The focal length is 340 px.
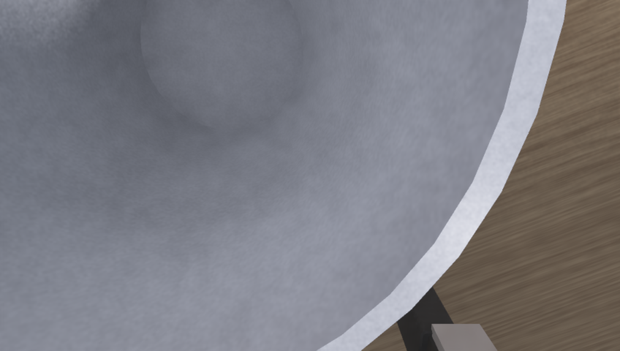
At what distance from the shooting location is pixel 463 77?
3.4 cm

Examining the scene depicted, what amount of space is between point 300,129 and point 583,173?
0.408ft

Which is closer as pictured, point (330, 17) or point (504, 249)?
point (330, 17)

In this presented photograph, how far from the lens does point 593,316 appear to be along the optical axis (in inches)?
6.44

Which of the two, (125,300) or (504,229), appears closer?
(125,300)

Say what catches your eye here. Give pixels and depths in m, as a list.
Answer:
- cup (250, 164): 0.089 m

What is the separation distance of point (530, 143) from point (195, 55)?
0.416 ft

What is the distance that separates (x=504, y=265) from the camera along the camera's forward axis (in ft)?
0.494

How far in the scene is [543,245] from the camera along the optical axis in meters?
0.149

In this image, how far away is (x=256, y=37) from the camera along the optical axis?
0.110 meters

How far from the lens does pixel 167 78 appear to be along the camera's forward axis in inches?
4.43

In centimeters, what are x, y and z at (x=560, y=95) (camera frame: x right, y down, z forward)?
(9.3, -3.0, 12.8)

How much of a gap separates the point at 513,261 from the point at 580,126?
0.061 meters

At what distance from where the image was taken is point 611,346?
6.73 inches

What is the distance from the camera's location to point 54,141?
69mm

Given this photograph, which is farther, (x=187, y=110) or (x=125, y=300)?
(x=187, y=110)

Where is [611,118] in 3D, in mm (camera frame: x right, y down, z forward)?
(115, -22, 132)
